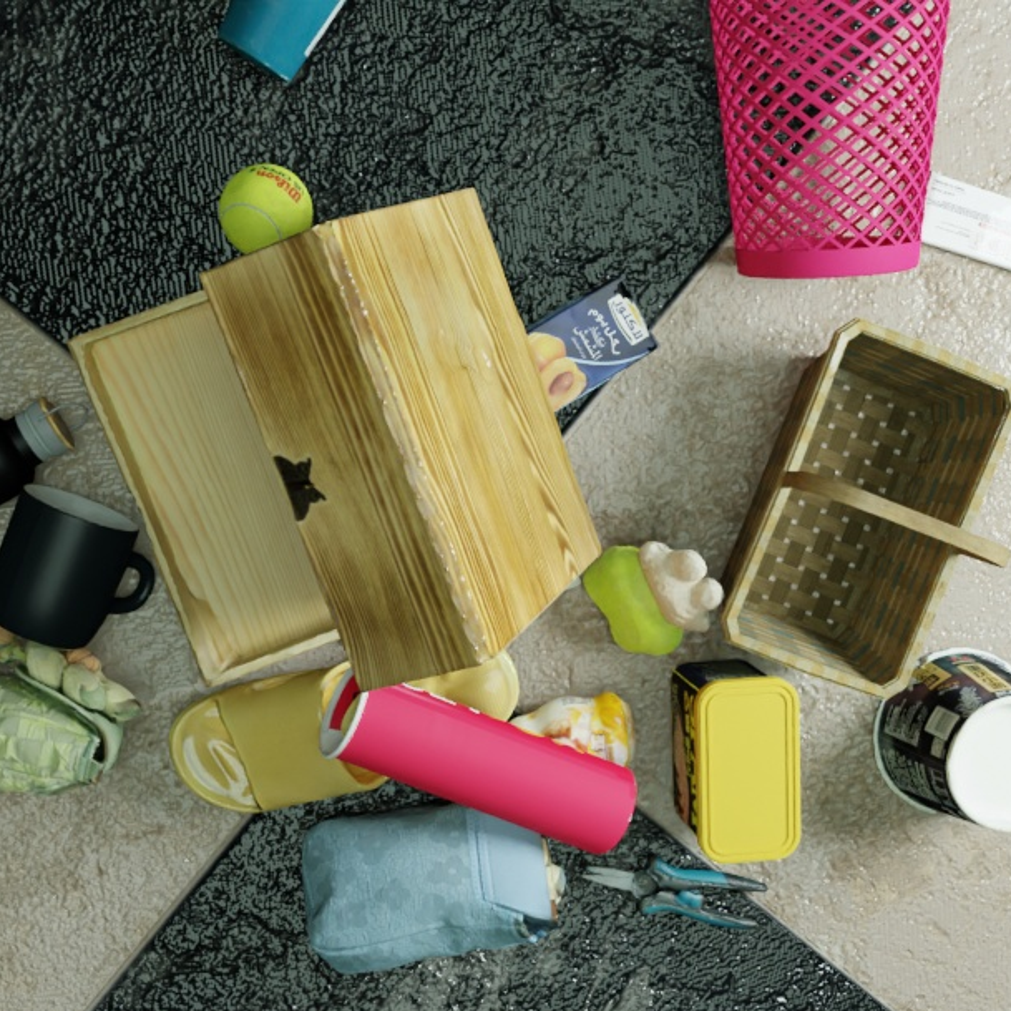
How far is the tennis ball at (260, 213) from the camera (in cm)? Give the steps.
Opposite edges: (219, 222), (307, 187)
True size across the view ≈ 6.7 cm
Size in the image = √((307 - 219)² + (222 - 187)²) = 95 px
Focal length ≈ 1520 px
Depth = focal length × true size / size in the image = 1520 × 6.7 / 95 = 107.2 cm
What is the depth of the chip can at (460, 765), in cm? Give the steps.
Opposite edges: (330, 707), (631, 821)
True size across the view ≈ 22.7 cm
Size in the image = √((631 - 330)² + (821 - 707)²) = 322 px
Depth = focal length × true size / size in the image = 1520 × 22.7 / 322 = 107.2 cm
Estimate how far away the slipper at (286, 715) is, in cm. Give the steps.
Opposite edges: (171, 761), (519, 693)
True size across the view ≈ 25.9 cm
Size in the image = √((519 - 171)² + (761 - 693)²) = 355 px
Depth = focal length × true size / size in the image = 1520 × 25.9 / 355 = 110.9 cm
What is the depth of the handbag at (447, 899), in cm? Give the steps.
Opposite edges: (305, 906), (562, 874)
True size across the view ≈ 19.5 cm
Size in the image = √((562 - 305)² + (906 - 874)²) = 259 px
Depth = focal length × true size / size in the image = 1520 × 19.5 / 259 = 114.4 cm
